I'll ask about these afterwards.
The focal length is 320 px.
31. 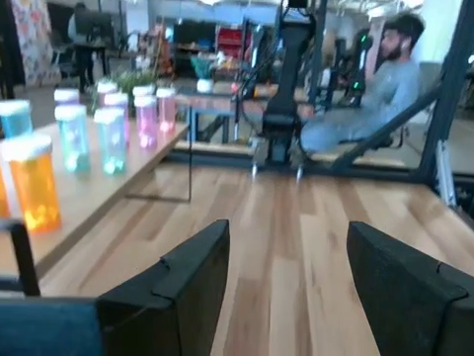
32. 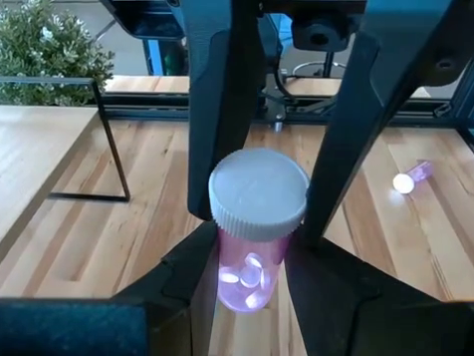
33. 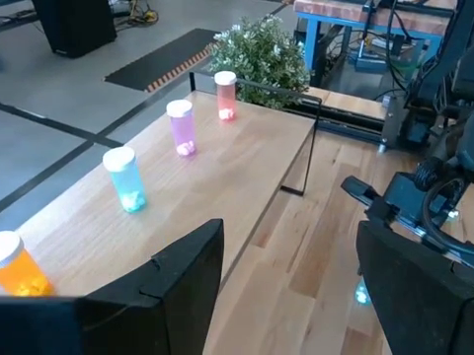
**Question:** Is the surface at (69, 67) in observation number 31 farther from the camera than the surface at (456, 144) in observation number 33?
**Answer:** yes

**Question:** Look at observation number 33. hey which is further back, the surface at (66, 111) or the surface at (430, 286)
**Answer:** surface at (66, 111)

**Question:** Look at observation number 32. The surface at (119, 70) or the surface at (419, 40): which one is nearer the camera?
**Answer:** surface at (419, 40)

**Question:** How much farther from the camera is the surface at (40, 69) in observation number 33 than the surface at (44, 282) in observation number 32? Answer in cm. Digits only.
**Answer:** 249.6

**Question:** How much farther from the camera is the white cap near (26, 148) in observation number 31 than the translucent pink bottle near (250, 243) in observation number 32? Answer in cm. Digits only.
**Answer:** 12.6

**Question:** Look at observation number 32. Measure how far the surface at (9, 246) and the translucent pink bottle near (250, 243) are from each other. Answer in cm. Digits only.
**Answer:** 22.3

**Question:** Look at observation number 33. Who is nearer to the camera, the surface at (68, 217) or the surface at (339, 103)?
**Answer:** surface at (68, 217)

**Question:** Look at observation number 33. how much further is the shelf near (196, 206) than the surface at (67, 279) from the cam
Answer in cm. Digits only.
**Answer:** 5.5

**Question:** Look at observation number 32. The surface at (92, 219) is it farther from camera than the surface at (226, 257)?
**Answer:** yes

